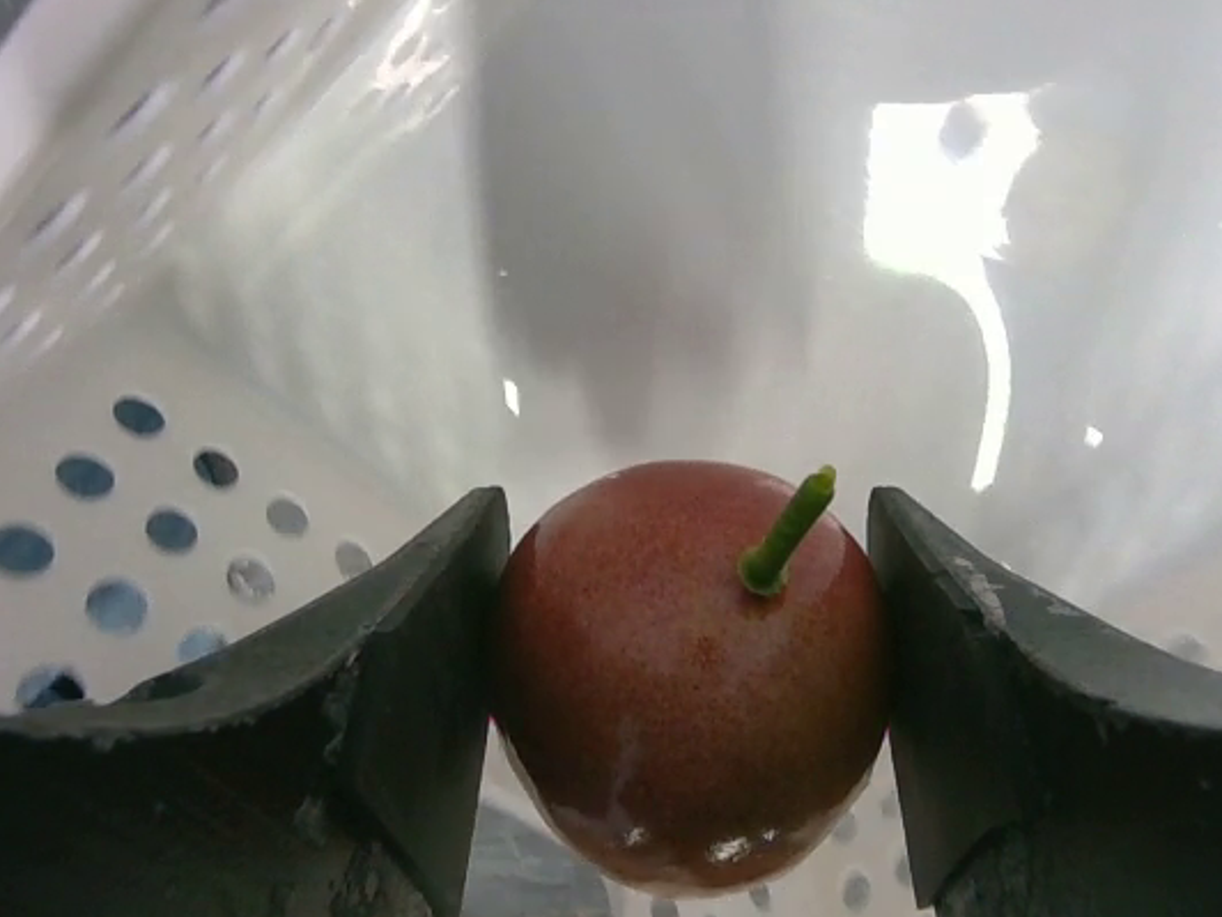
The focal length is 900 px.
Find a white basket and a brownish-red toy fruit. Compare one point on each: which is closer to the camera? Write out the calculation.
White basket: at (226, 235), depth ≈ 15.0 cm
Brownish-red toy fruit: at (692, 706), depth ≈ 9.8 cm
Compare the depths: 9.8 < 15.0
Closer to the camera: brownish-red toy fruit
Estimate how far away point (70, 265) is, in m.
0.102
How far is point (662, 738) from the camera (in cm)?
9.8
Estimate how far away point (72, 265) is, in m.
0.103
